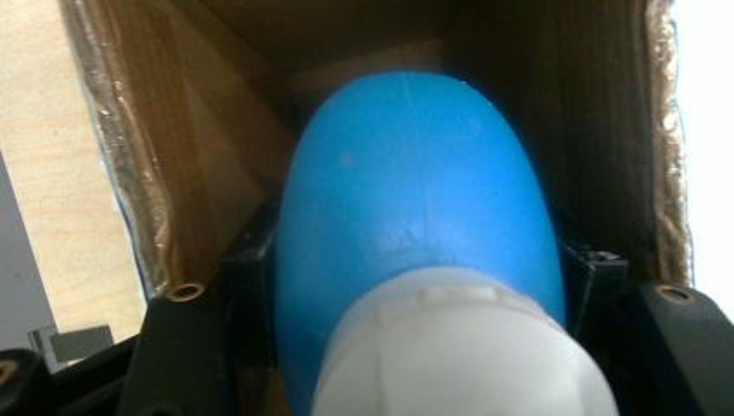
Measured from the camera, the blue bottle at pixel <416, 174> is 76 millimeters away.
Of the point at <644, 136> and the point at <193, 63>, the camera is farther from the point at <193, 63>.
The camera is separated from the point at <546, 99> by 95 millimeters.
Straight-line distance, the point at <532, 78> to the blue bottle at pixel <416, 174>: 59 millimeters.
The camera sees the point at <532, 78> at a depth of 109 millimeters.
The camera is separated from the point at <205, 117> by 100 millimeters.
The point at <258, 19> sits 129 millimeters from the camera.
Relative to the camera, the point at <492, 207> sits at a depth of 76 millimeters.
